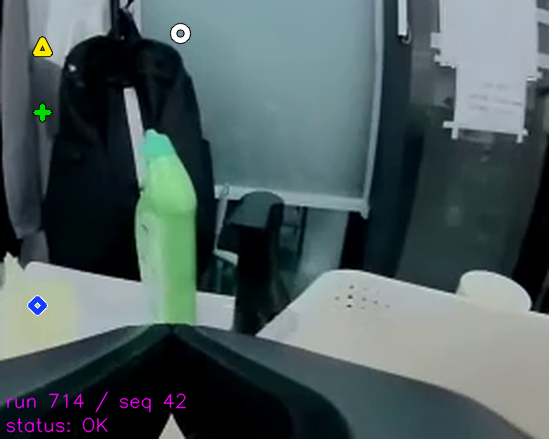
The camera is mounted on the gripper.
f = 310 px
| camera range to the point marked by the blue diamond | 0.340 m |
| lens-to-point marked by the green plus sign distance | 0.500 m |
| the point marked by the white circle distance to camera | 0.959 m |
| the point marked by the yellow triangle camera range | 0.464 m |
